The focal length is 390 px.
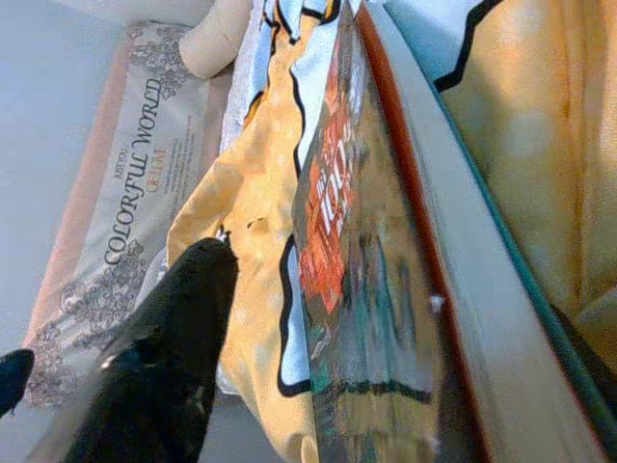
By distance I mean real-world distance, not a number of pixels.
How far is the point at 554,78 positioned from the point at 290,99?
21.4 cm

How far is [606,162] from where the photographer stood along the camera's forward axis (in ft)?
0.275

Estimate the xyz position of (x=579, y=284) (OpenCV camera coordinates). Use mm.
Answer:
(60, 12, 86)

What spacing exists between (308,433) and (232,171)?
239 millimetres

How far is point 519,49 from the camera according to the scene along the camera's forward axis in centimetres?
10.0

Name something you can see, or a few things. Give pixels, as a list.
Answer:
- book (386,290)

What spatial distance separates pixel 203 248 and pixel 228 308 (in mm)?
18

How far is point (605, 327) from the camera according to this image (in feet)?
0.275

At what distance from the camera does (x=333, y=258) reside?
0.556 feet

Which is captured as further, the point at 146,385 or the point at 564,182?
the point at 564,182

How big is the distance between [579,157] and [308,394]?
6.13 inches

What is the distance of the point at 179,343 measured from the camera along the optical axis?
6.9cm

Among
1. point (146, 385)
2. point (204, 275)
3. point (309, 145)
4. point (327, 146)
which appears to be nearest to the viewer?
point (146, 385)

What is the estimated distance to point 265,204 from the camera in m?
0.311

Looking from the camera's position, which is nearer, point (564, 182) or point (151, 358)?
point (151, 358)

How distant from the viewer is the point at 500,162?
0.098 meters

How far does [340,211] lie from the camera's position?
15.4 centimetres

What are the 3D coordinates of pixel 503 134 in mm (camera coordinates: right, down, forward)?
(50, -25, 100)
